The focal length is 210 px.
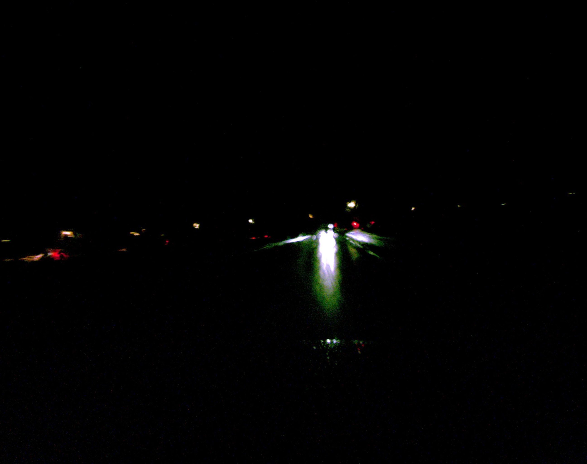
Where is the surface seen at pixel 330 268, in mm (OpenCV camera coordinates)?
(1614, 1519, 9161)

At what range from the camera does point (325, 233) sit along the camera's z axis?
157 feet

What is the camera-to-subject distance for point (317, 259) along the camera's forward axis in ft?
38.4

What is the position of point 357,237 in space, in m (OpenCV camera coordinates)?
(7.03, 0.36, 23.19)

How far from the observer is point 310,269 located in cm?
912

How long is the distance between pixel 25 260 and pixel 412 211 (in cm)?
12693

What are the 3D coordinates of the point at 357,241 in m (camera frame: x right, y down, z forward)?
(7.12, 0.82, 23.30)

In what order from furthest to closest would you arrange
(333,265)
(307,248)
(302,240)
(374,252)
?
(302,240)
(307,248)
(374,252)
(333,265)

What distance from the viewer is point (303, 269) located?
357 inches

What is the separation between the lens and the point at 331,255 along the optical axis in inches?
526

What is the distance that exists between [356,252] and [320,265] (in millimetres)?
5917

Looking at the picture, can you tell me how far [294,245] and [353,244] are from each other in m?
6.43

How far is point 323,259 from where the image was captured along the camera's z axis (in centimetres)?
1220

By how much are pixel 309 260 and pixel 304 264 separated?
1405 millimetres

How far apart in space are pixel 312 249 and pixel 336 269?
30.2ft

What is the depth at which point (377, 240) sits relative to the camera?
1248 centimetres

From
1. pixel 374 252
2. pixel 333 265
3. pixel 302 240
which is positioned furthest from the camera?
pixel 302 240

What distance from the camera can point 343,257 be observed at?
12.3m

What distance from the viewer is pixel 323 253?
1505cm

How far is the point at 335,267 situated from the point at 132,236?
6518 cm

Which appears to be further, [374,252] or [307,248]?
[307,248]

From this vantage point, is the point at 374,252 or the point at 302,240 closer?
the point at 374,252
